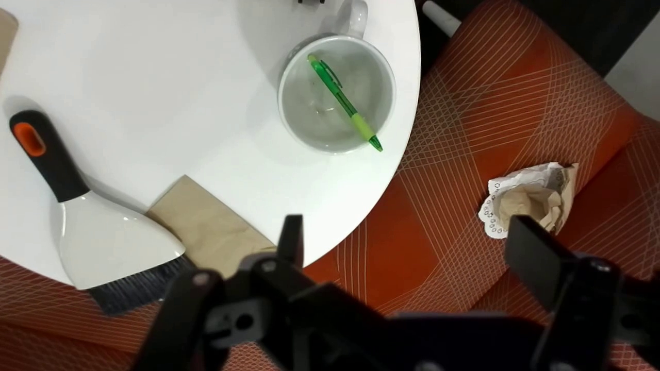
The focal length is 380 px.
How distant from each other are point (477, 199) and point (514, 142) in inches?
6.67

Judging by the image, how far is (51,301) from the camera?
34.71 inches

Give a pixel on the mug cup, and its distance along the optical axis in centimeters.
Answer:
[289,111], 42.3 centimeters

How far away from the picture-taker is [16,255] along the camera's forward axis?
19.50 inches

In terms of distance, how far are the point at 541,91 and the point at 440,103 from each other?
240 millimetres

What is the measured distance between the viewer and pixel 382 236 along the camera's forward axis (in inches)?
39.99

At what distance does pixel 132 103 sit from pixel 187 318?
0.409 meters

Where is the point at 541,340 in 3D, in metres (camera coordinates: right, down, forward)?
(0.042, 0.031, 0.077)

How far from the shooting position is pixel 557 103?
90.1cm

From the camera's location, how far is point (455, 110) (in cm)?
87.9

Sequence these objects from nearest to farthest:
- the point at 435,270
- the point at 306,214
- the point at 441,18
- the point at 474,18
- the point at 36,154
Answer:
the point at 36,154, the point at 306,214, the point at 474,18, the point at 441,18, the point at 435,270

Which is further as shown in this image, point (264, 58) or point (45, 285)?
point (45, 285)

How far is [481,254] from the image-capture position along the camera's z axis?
1094 millimetres

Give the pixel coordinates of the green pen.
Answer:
(343, 98)

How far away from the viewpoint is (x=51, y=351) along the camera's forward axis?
2.947ft

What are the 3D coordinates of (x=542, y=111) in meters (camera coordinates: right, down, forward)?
(0.499, -0.181, 0.905)

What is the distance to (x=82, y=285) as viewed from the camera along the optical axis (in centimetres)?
50.7

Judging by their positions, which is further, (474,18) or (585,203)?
(585,203)

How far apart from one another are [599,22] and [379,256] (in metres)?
1.167
